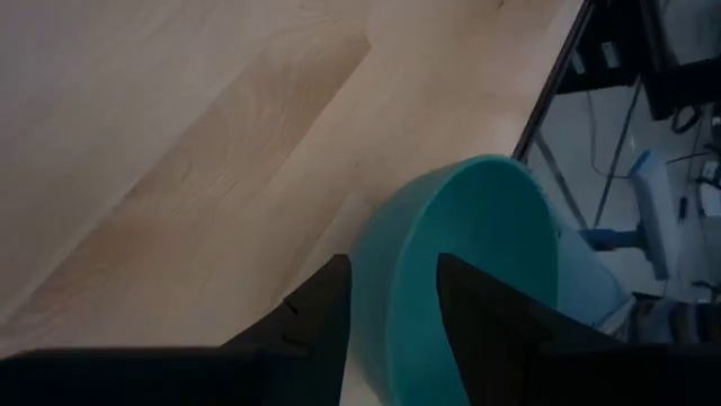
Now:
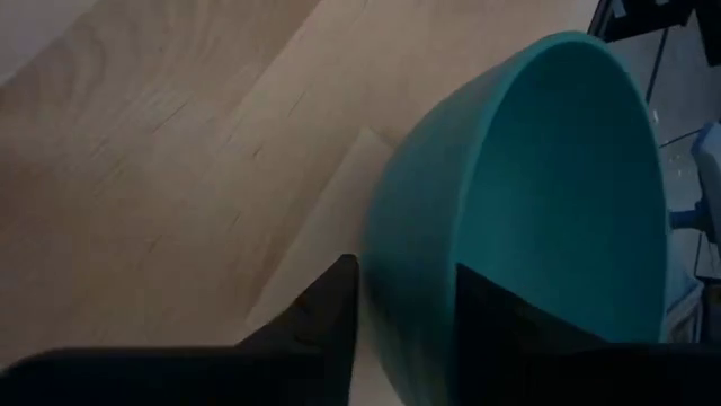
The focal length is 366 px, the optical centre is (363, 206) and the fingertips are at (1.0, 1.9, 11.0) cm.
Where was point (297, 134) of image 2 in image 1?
[306, 199]
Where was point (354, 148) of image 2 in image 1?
[344, 206]
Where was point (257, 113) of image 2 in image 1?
[280, 186]
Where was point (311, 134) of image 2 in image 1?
[315, 199]
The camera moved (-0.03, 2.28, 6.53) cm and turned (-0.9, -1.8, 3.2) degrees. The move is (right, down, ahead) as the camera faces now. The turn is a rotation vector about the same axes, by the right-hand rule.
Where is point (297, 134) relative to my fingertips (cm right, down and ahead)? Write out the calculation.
Match in image 1: (306, 199)
Lens distortion: small
With the camera's turn undone = (306, 199) rotated by (0.9, 1.8, -3.2) degrees = (317, 196)
Parallax in y = 196 - 134 = 62 px
Pixels from centre = 196 - 206 = -10 px
Depth = (focal length · move down - pixels from centre · move ahead) / parallax = (366 · 2.28 - (-10) · 6.53) / 62 = (834.48 - (-65.3)) / 62 = 899.78 / 62 = 14.5 cm
Right of the camera = (x - centre x) · depth / focal length = (297 - 363) · 14.5 / 366 = -2.6 cm
Down from the camera = (y - centre y) · depth / focal length = (134 - 206) · 14.5 / 366 = -2.9 cm
Offset = (right, down, depth) - fingertips = (-2.6, -2.9, 14.5) - (1.0, 1.9, 11.0) = (-3.6, -4.8, 3.5) cm
Is that point where the fingertips would close? no
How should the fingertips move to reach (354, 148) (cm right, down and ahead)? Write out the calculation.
Match in image 1: (344, 206)
Lens distortion: small
With the camera's turn undone = (344, 206) rotated by (0.9, 1.8, -3.2) degrees = (355, 201)
Parallax in y = 201 - 148 = 53 px
Pixels from centre = 201 - 206 = -5 px
Depth = (focal length · move down - pixels from centre · move ahead) / parallax = (366 · 2.28 - (-5) · 6.53) / 53 = (834.48 - (-32.65)) / 53 = 867.13 / 53 = 16.4 cm
Right of the camera = (x - centre x) · depth / focal length = (354 - 363) · 16.4 / 366 = -0.4 cm
Down from the camera = (y - centre y) · depth / focal length = (148 - 206) · 16.4 / 366 = -2.6 cm
Offset = (right, down, depth) - fingertips = (-0.4, -2.6, 16.4) - (1.0, 1.9, 11.0) = (-1.4, -4.5, 5.4) cm
Is that point where the fingertips would close? no
